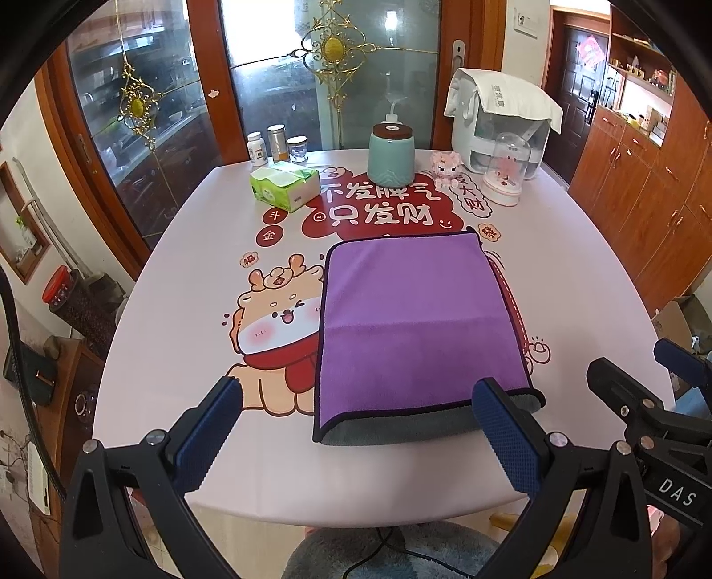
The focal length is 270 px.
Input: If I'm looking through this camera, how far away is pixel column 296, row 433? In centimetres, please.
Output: 30.2
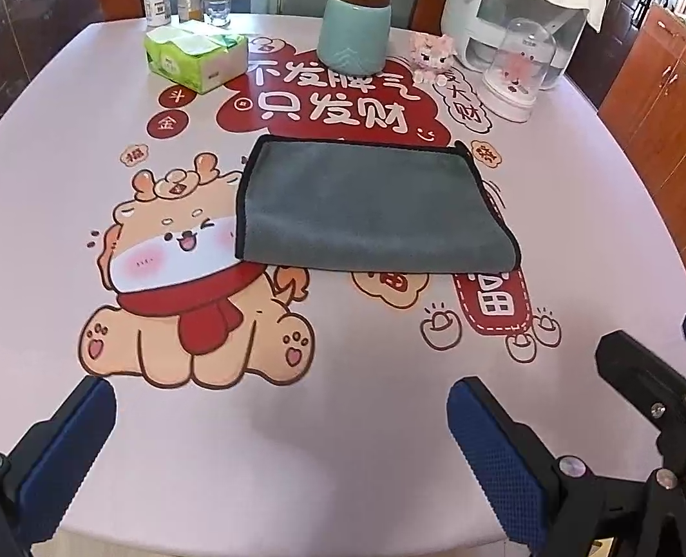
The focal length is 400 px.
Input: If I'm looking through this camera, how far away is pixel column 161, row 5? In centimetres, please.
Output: 57.7
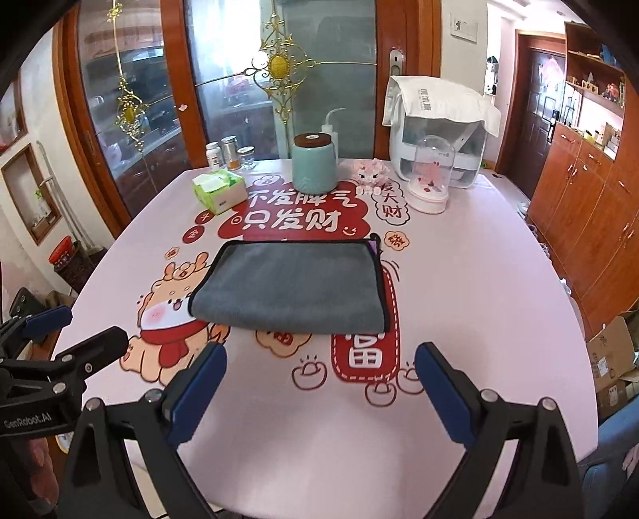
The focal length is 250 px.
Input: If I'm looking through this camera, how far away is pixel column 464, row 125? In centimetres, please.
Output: 45.4
